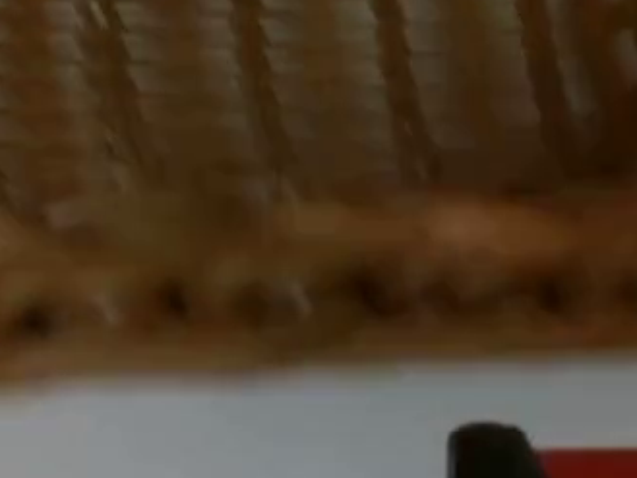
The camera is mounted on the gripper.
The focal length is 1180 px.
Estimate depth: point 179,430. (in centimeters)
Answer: About 39.7 centimeters from the camera.
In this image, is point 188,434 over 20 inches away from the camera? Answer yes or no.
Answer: No.
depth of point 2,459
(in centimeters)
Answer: Estimated at 38.3 centimeters.
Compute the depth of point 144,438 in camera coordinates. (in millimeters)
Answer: It's 394 millimeters away.
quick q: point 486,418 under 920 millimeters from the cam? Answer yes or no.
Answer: Yes.
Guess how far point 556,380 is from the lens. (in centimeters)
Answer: 43.1 centimeters or so.
